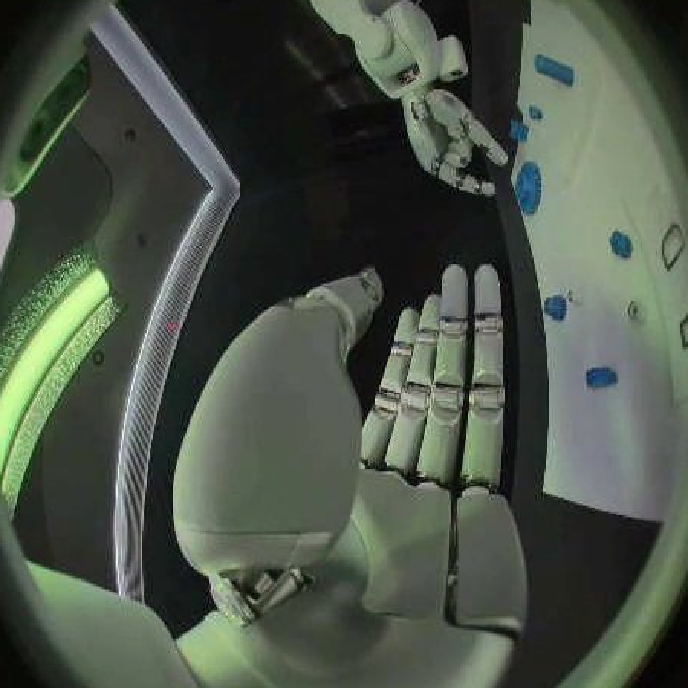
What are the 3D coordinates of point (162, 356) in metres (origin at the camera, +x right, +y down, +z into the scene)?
(-1.272, 0.070, 1.124)

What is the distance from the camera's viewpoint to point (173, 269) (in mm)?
1164

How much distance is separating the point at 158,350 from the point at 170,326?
0.544ft

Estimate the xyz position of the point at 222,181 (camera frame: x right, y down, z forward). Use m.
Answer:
(-1.121, -1.217, 1.506)

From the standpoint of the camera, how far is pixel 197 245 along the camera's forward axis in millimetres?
1322

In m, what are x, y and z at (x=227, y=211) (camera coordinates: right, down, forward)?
(-1.035, -0.947, 1.534)

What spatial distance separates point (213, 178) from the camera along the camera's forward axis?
1.469 metres

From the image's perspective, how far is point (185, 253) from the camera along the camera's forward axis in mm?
1240

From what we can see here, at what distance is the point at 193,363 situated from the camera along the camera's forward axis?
1066 mm

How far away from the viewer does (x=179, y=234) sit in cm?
122.9

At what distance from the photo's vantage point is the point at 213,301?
3.849 feet

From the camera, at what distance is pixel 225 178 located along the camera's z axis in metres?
1.514

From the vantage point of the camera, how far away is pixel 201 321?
1.172 meters

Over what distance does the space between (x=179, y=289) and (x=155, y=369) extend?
49.1 centimetres
